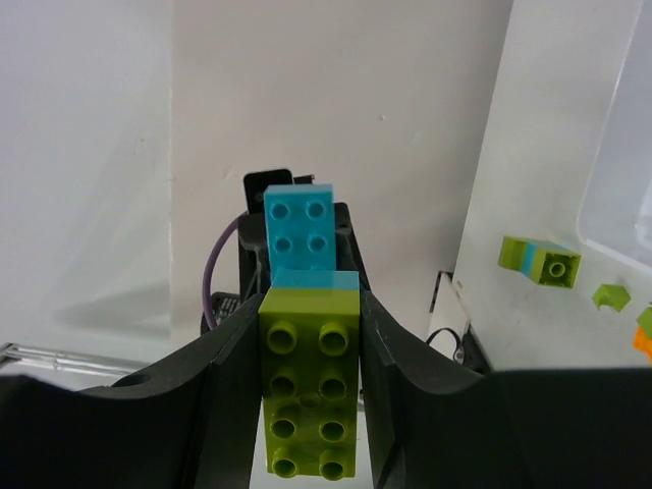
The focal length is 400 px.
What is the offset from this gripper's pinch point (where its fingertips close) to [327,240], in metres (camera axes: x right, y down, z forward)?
(0.005, -0.022, 0.021)

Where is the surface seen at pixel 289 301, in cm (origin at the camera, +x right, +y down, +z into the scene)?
(-1.2, 1.7, 12.7)

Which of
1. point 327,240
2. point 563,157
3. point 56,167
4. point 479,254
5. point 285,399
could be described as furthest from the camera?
point 56,167

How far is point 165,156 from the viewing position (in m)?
0.78

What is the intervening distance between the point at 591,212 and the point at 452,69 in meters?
0.49

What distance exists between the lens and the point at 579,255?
1.147 feet

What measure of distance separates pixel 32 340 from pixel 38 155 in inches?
17.55

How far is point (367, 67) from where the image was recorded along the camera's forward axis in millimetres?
687

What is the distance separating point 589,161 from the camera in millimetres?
352

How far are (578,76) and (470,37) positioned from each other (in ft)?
1.10

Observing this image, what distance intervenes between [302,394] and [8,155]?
0.95 metres

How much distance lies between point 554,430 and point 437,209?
2.490 feet

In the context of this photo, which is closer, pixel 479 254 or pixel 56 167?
pixel 479 254

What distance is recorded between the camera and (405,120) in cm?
71.2

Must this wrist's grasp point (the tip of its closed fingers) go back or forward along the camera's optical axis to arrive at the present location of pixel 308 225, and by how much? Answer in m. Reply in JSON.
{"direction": "forward", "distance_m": 0.024}

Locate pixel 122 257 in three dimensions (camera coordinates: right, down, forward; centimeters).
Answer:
(-43.8, 2.1, 85.4)

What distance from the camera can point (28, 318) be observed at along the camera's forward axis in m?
0.92

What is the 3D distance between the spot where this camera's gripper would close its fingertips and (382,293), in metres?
0.69

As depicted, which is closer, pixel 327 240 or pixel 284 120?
pixel 327 240

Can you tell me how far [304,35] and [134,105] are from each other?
343 millimetres

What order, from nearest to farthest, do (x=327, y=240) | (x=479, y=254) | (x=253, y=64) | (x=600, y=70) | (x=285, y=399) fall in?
1. (x=285, y=399)
2. (x=327, y=240)
3. (x=600, y=70)
4. (x=479, y=254)
5. (x=253, y=64)

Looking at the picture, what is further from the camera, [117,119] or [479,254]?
[117,119]

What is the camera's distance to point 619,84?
257 millimetres

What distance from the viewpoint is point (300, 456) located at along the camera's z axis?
5.22 inches

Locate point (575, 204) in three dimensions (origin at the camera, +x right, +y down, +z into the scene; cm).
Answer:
(22.7, -4.0, 36.7)

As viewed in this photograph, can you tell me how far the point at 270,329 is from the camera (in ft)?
0.39

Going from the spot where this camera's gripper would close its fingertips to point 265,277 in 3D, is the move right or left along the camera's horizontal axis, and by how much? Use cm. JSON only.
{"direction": "left", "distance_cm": 2.7}
